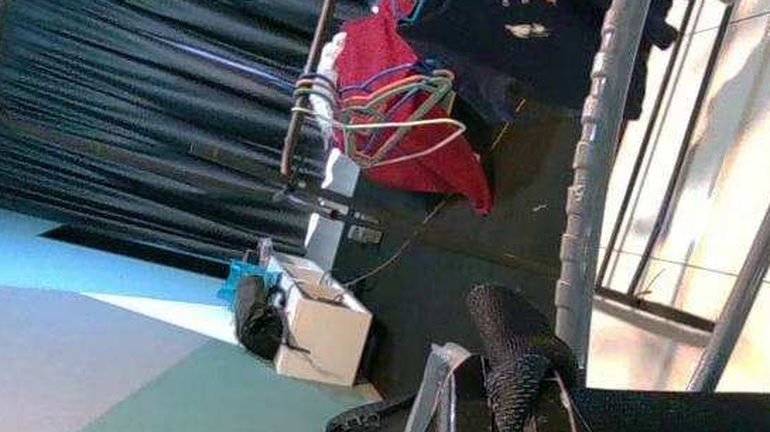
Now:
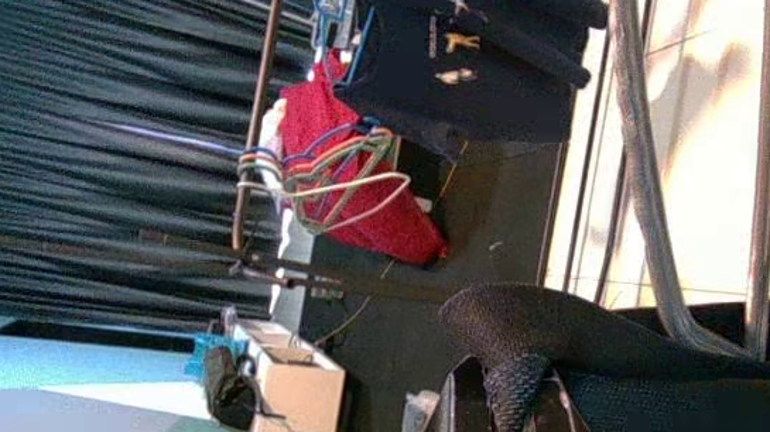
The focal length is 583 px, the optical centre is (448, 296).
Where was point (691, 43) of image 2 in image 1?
out of view
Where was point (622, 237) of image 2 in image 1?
[673, 215]
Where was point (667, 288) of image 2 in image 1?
moved
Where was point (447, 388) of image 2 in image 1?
on the gripper
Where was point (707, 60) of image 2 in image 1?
out of view
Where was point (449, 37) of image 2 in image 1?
out of view
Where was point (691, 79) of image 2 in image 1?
out of view
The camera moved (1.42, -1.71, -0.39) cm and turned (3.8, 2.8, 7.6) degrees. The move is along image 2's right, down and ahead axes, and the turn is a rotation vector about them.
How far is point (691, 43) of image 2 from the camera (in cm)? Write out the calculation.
Same point in image 1: out of view, so can't triangulate
Depth: about 103.5 cm
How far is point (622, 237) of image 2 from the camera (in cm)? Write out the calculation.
Same point in image 1: (673, 215)
Lens distortion: small
Without the rotation = (673, 215) rotated by (-3.8, -2.8, -7.6) degrees = (629, 229)
Shift in y = 229 - 237 = -8 px, too small to triangulate
Depth: about 110.9 cm
